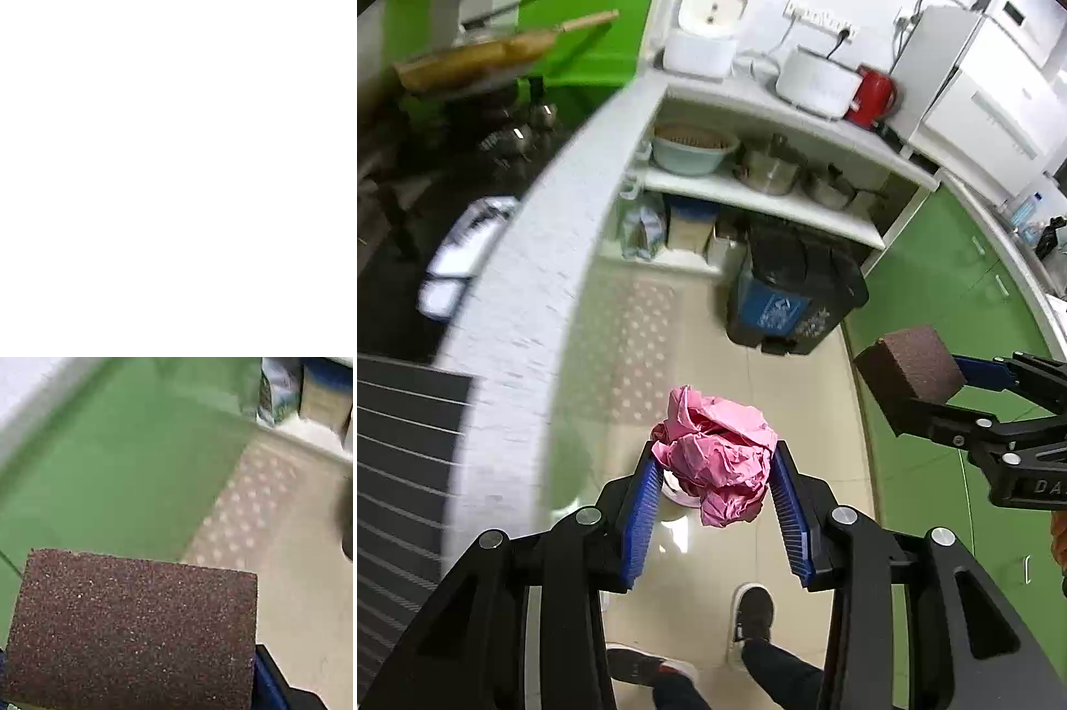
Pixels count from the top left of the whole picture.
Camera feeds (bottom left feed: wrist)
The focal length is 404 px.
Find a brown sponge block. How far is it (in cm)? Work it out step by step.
Location: (134, 644)
Opposite edges: (10, 626), (253, 657)
Size in the image = √((253 - 10)² + (657 - 626)²) = 245 px
Actual size ≈ 6.8 cm
Depth = focal length × actual size / size in the image = 404 × 6.8 / 245 = 11.2 cm
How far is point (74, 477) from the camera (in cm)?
44.5
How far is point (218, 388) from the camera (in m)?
0.73
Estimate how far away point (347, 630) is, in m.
0.91
